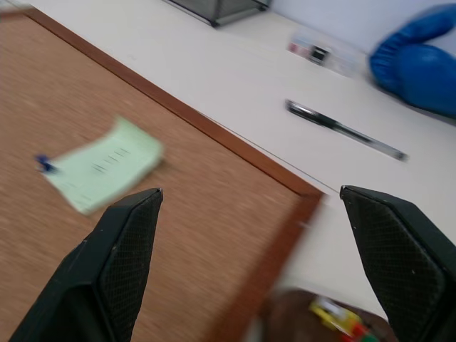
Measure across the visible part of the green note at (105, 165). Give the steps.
Actual size ≈ 8.1 cm
Opposite edges: (61, 193), (151, 136)
Size in the image = √((151 - 61)² + (193 - 136)²) = 107 px
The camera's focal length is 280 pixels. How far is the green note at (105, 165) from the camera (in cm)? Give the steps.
Distance from the camera = focal length × actual size / size in the image = 280 × 8.1 / 107 = 21.2 cm
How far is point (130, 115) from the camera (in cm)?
24.6
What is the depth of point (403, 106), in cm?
42.5
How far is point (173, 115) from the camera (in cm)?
26.0
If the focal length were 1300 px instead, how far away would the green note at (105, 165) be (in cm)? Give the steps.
Distance from the camera = focal length × actual size / size in the image = 1300 × 8.1 / 107 = 98.4 cm
